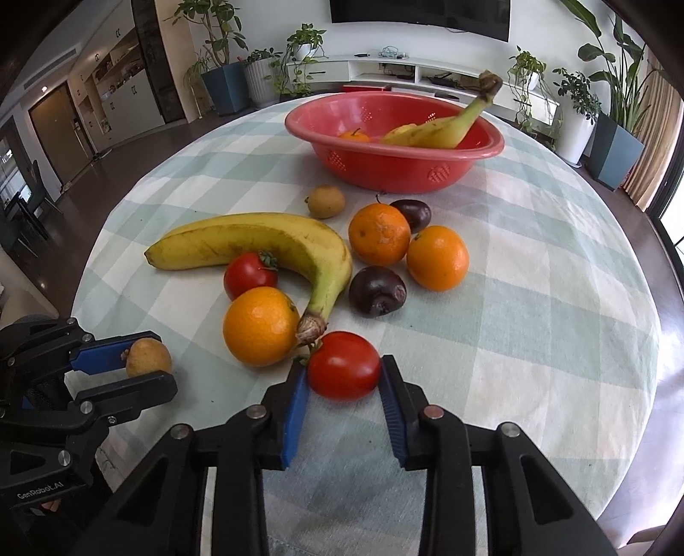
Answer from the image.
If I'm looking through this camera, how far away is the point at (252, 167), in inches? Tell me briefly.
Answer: The point at (252, 167) appears at a camera distance of 10.0 in.
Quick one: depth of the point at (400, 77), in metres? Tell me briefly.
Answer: The distance between the lens and the point at (400, 77) is 1.421 m.
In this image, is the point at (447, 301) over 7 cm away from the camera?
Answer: yep
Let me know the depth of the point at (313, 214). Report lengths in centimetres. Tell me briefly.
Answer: The point at (313, 214) is at a depth of 19.0 cm.
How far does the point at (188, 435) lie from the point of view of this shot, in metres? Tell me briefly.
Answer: The point at (188, 435) lies at roughly 0.063 m from the camera.
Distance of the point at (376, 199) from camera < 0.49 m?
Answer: yep
